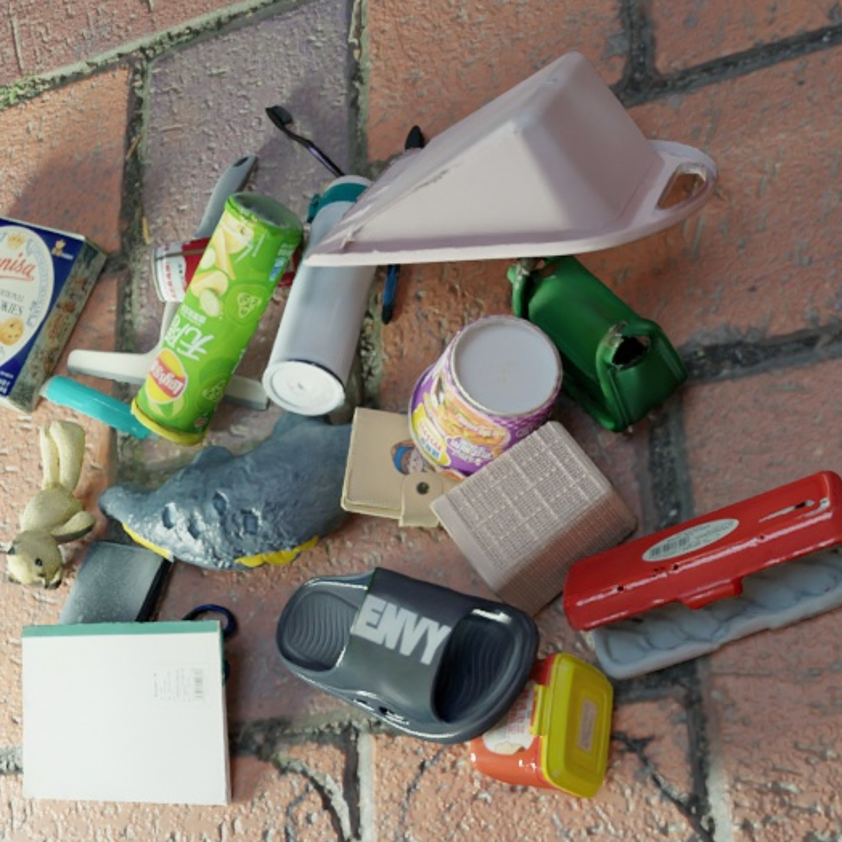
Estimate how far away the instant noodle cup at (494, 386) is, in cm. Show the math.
Edge pixels: (415, 448), (551, 340)
Real size across the line of sight ≈ 12.9 cm
Size in the image = √((551 - 415)² + (448 - 340)²) = 174 px
Focal length ≈ 1470 px
Depth = focal length · real size / size in the image = 1470 · 12.9 / 174 = 109.0 cm
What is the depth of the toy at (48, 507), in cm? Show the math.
Edge pixels: (80, 424), (36, 587)
Real size across the line of sight ≈ 15.4 cm
Size in the image = √((80 - 36)² + (587 - 424)²) = 169 px
Depth = focal length · real size / size in the image = 1470 · 15.4 / 169 = 134.0 cm
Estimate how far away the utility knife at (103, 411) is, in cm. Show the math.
Edge pixels: (44, 385), (152, 432)
Real size across the line of sight ≈ 11.1 cm
Size in the image = √((152 - 44)² + (432 - 385)²) = 118 px
Depth = focal length · real size / size in the image = 1470 · 11.1 / 118 = 138.3 cm
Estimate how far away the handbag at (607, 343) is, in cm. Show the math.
Edge pixels: (515, 262), (660, 406)
Real size across the line of sight ≈ 15.0 cm
Size in the image = √((660 - 515)² + (406 - 262)²) = 204 px
Depth = focal length · real size / size in the image = 1470 · 15.0 / 204 = 108.1 cm
